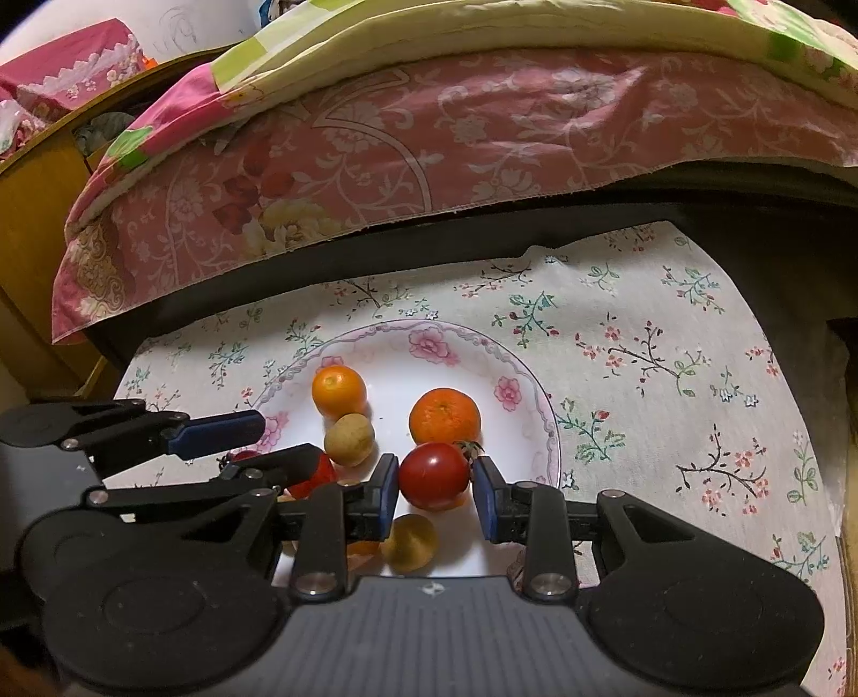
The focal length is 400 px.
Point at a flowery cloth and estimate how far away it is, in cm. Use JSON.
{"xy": [657, 369], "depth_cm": 20.9}
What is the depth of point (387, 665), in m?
0.040
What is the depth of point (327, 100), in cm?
23.2
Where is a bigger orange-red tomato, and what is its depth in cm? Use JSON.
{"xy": [433, 473], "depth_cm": 13.2}
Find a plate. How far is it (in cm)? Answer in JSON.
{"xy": [403, 359], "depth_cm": 24.2}
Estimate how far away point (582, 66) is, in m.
0.197
